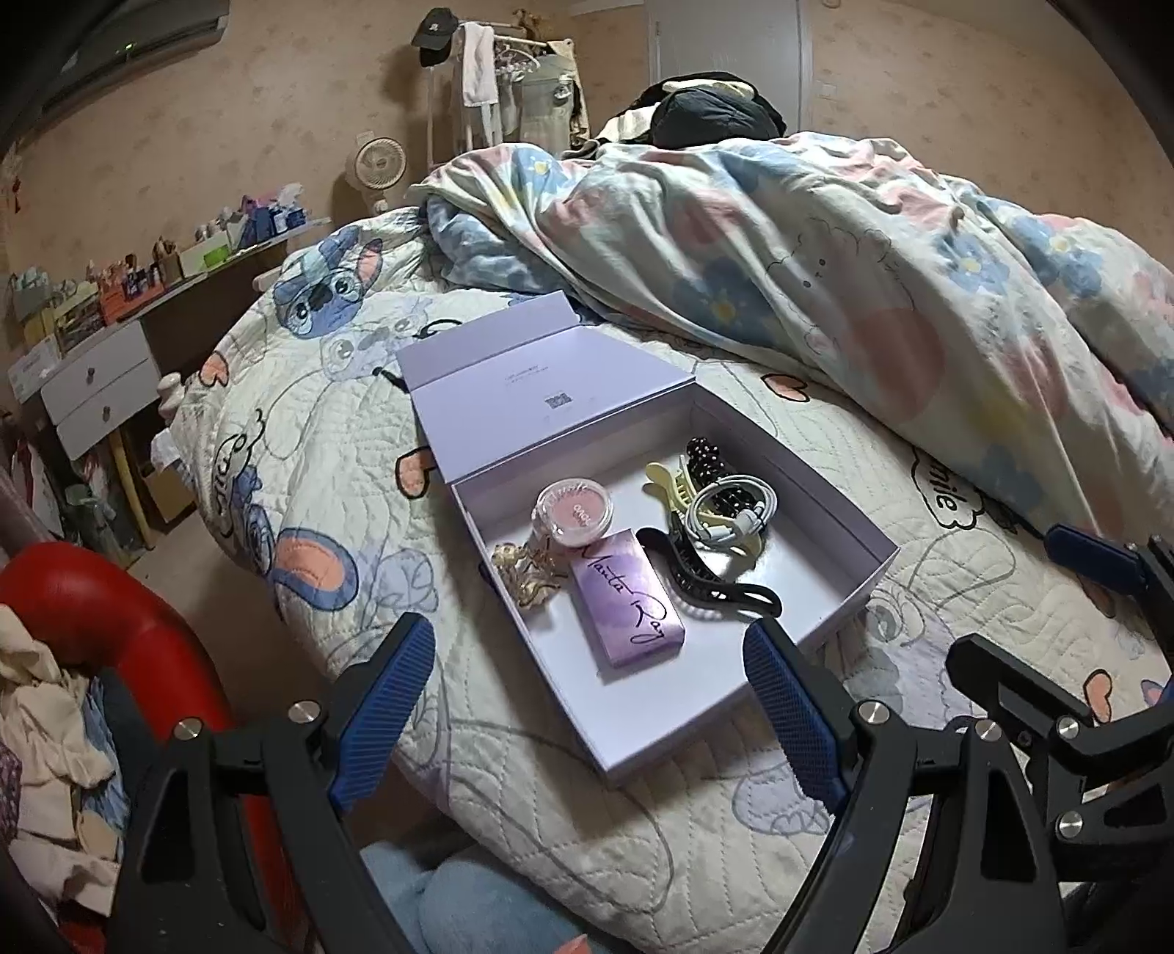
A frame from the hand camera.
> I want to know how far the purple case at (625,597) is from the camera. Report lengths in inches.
11.0 in
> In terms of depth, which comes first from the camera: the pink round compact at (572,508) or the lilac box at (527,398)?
the pink round compact
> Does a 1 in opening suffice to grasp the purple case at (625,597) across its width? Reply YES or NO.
NO
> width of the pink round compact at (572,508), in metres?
0.055 m
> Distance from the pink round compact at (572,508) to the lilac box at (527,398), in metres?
0.123 m
